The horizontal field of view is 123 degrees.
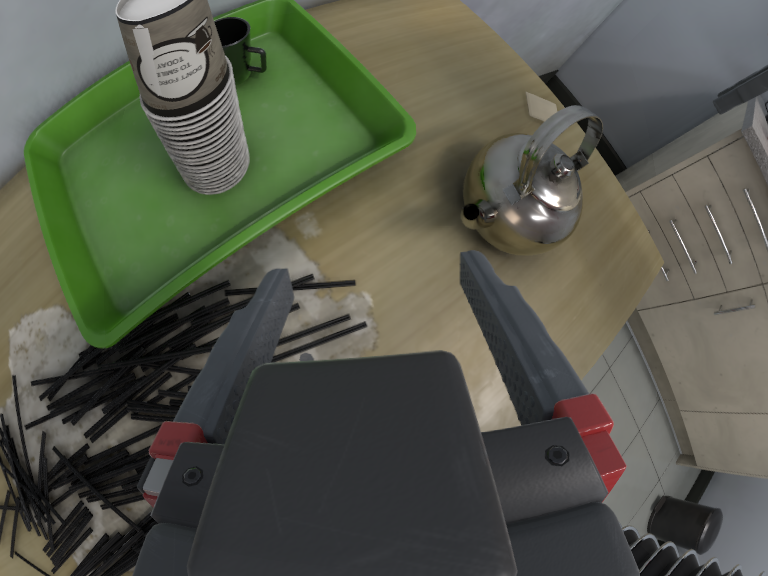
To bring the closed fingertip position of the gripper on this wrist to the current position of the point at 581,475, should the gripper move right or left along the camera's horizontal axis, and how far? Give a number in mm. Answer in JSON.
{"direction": "right", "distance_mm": 38}

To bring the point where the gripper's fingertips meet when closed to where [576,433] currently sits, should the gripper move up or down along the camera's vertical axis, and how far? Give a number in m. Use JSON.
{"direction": "down", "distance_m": 0.033}

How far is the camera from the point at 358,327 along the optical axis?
1.107 ft

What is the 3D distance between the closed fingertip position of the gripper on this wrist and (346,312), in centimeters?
17.7

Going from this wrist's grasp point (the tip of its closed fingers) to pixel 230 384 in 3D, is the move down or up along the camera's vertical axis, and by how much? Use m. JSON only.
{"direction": "down", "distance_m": 0.034}

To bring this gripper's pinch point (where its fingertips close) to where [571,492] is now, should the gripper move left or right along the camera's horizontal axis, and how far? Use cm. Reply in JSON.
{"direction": "right", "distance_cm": 3.5}

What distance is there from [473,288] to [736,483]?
2.44 metres

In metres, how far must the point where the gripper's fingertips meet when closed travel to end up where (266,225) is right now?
0.16

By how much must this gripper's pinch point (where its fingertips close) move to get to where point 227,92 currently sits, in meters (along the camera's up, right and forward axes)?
(0.139, -0.112, 0.052)

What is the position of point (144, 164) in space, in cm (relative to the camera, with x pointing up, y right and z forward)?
(13.6, -26.3, 31.5)

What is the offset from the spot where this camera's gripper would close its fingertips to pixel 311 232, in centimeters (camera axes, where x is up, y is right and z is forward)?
(4.9, -6.8, 17.8)

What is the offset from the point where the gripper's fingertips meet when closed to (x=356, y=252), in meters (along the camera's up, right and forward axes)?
(0.029, -0.023, 0.185)

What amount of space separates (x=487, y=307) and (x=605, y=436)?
6.6cm

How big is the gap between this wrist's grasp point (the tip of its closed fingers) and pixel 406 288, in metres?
0.19

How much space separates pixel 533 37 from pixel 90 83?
1.22 metres

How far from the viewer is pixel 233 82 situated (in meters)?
0.23

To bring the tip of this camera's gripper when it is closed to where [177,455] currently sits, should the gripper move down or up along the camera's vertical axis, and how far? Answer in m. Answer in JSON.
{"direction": "down", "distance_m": 0.040}

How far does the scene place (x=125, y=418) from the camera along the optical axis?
0.27 m

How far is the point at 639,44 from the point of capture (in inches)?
38.23

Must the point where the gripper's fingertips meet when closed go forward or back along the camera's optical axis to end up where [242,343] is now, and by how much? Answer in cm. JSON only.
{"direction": "back", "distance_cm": 5.7}
